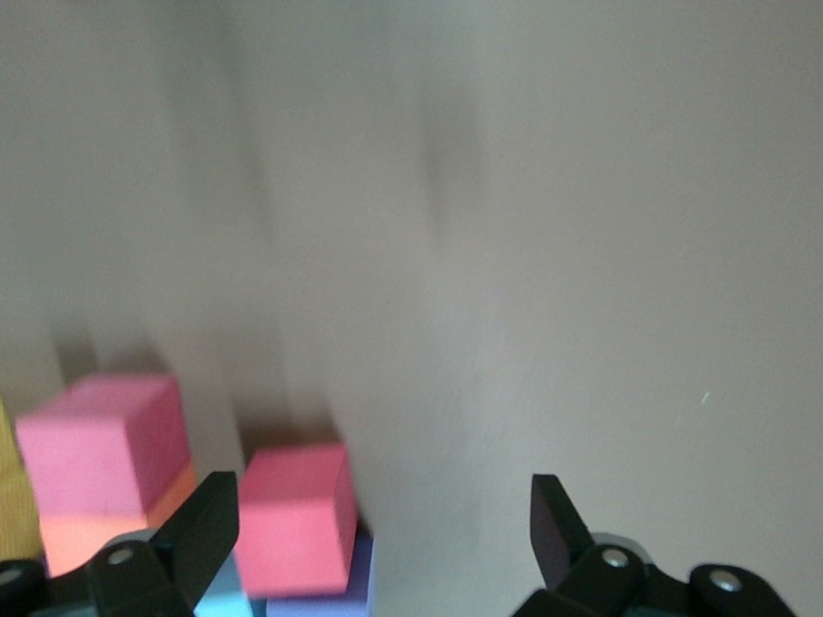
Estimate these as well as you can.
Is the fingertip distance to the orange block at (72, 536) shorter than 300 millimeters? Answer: Yes.
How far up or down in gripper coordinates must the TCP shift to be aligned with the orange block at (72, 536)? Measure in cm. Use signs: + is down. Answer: 7.1
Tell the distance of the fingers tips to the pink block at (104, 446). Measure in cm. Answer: 18.2
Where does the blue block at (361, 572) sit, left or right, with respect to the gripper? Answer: left
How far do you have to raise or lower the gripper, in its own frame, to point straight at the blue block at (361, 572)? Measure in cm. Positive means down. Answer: 11.0
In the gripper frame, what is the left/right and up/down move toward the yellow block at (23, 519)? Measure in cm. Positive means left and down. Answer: [25.1, 8.9]
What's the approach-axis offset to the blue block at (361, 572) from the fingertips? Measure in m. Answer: 0.133
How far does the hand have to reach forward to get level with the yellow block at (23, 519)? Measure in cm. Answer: 15.8
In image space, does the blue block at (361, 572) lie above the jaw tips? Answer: No.
